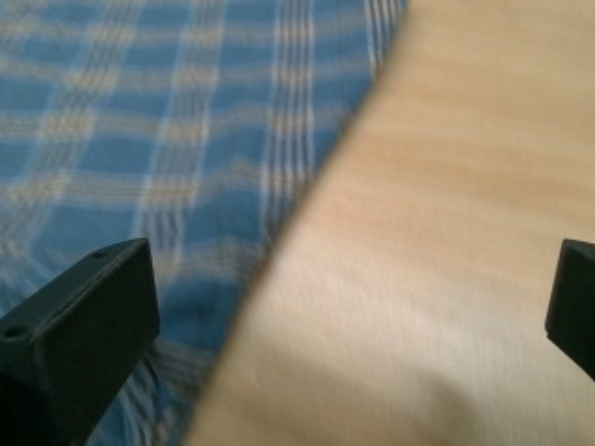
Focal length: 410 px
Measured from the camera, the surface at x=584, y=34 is 0.214 metres away.
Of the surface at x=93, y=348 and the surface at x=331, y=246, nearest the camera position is the surface at x=93, y=348.
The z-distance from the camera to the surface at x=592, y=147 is 0.166 metres.
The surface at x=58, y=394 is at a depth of 0.061 metres.
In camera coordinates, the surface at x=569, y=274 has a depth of 0.079 metres.
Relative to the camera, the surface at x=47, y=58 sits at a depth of 0.192 metres.
